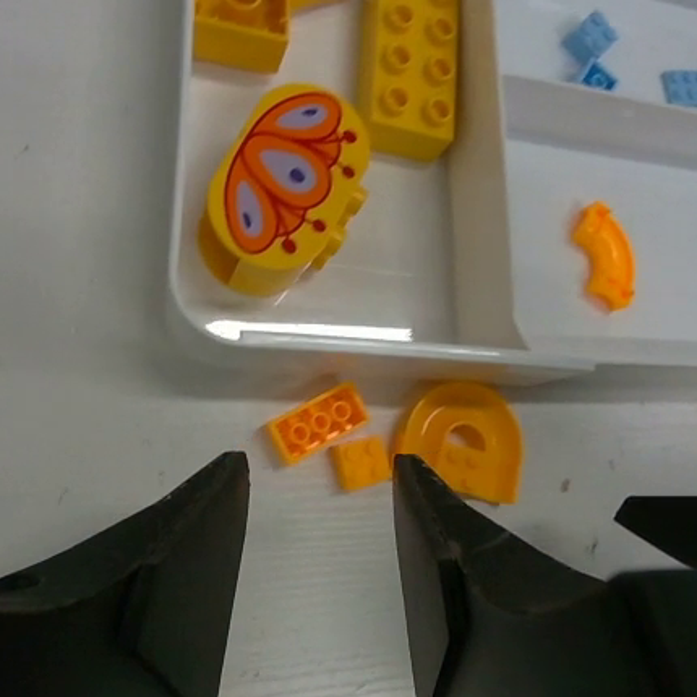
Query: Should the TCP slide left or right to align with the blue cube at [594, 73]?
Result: right
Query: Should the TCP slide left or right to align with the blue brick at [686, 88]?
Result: right
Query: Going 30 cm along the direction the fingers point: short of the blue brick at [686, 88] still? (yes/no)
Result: no
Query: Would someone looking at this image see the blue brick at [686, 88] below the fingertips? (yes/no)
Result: no
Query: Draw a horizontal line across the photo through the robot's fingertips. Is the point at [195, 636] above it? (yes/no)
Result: no
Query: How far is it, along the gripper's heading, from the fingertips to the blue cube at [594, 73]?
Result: about 185 mm
